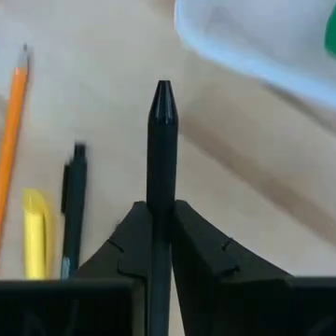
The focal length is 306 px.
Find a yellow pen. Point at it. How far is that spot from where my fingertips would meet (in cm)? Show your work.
Where the fingertips would meet: pixel (165, 219), depth: about 10.9 cm
Yellow pen: pixel (34, 237), depth: about 17.5 cm
Forward = object depth - fingertip depth = 17.5 - 10.9 = 6.6 cm
Right of the fingertips: about -6.8 cm
Down from the fingertips: about 2.2 cm
Total distance = sqrt(forward^2 + right^2 + down^2) = sqrt(6.6^2 + (-6.8)^2 + 2.2^2) = 9.7 cm
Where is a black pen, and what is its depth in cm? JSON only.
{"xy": [162, 140], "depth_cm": 9.9}
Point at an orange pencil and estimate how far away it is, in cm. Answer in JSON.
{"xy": [9, 158], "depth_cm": 18.2}
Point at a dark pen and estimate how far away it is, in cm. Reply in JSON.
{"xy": [75, 200], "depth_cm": 17.0}
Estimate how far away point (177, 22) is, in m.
0.159
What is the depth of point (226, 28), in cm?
15.4
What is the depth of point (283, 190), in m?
0.154
